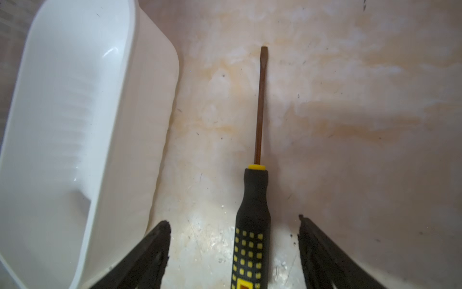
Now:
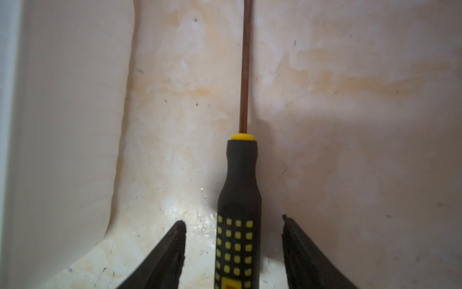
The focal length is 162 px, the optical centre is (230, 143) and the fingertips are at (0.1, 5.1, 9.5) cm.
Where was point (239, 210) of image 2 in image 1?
[253, 224]
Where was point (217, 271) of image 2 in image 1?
[234, 273]
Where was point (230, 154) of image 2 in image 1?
[247, 180]
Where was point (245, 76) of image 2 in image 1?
[259, 120]
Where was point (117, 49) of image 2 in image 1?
[166, 96]
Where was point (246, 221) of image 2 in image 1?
[258, 234]
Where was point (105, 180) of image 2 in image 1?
[146, 194]
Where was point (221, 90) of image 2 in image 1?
[241, 129]
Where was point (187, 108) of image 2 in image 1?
[214, 141]
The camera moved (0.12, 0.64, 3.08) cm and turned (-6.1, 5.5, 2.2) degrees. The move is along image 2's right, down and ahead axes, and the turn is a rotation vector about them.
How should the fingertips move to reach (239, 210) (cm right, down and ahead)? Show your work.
Match in image 1: (253, 224)
Lens distortion: small
Without the rotation = (253, 224) rotated by (6.1, -5.5, -2.2) degrees = (239, 202)
Disparity in y = 202 − 210 = -8 px, too small to triangulate
Estimated depth ≈ 8.1 cm
Right of the camera ≈ 0.5 cm
Down from the camera ≈ 3.1 cm
From the fingertips = (right, down, depth) − fingertips = (0.5, 3.1, 8.1) − (0.1, 5.1, 9.5) = (0.4, -2.0, -1.4) cm
Between the fingers? no
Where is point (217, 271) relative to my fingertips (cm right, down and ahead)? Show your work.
Match in image 1: (234, 273)
Lens distortion: small
Without the rotation = (234, 273) rotated by (6.1, -5.5, -2.2) degrees = (223, 247)
Disparity in y = 247 − 271 = -24 px
Pixels from centre = 247 − 143 = 104 px
Depth = (focal length × move down − pixels from centre × move ahead) ÷ disparity = (162 × 0.64 − 104 × 3.08) ÷ (-24) = (103.68 − 320.32) ÷ (-24) = -216.64 ÷ (-24) = 9.0 cm
Right of the camera ≈ -0.7 cm
Down from the camera ≈ 6.6 cm
From the fingertips = (right, down, depth) − fingertips = (-0.7, 6.6, 9.0) − (0.1, 5.1, 9.5) = (-0.8, 1.5, -0.5) cm
Between the fingers? maybe
